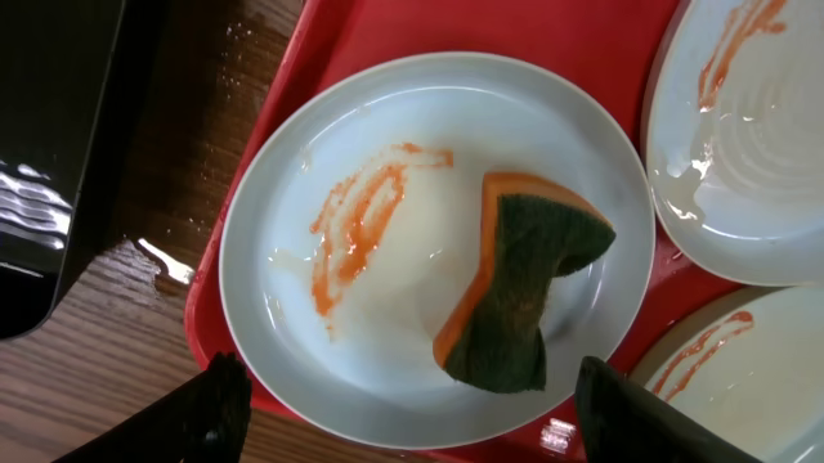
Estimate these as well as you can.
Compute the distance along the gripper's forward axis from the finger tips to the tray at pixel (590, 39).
11 cm
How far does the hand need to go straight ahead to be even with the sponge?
7 cm
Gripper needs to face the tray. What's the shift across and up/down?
7 cm to the right, then 7 cm up
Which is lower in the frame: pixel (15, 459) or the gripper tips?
pixel (15, 459)
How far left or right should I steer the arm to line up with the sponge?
5 cm to the right
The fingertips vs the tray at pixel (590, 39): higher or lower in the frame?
lower
